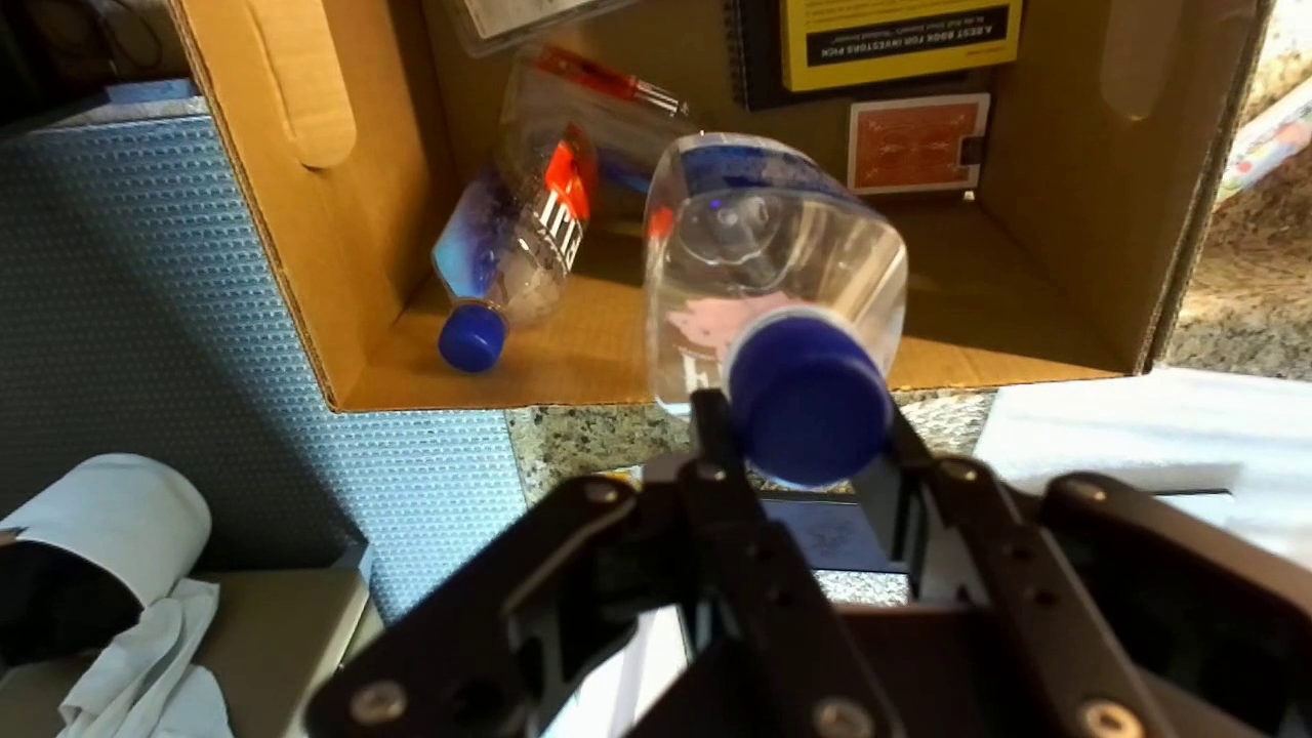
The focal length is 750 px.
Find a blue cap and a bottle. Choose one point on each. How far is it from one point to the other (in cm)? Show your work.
Blue cap: at (472, 339), depth ≈ 36.5 cm
Bottle: at (776, 257), depth ≈ 18.5 cm
Gap in the image plane ≈ 12.1 cm
Depth gap = 36.5 − 18.5 = 18.0 cm
Straight-line distance = √(gap in the image plane² + depth gap²) = √(12.1² + 18.0²) = 21.7 cm
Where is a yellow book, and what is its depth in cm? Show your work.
Location: (858, 42)
Edge pixels: (782, 46), (1017, 46)
Size in the image = 1017 − 782 = 235 px
Real size ≈ 14.3 cm
Depth = focal length × real size ÷ size in the image = 750 × 14.3 ÷ 235 = 45.6 cm
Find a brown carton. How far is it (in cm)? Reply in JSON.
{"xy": [353, 218], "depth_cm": 39.5}
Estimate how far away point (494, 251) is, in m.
0.383
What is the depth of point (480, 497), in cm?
190.2
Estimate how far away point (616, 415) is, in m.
0.541
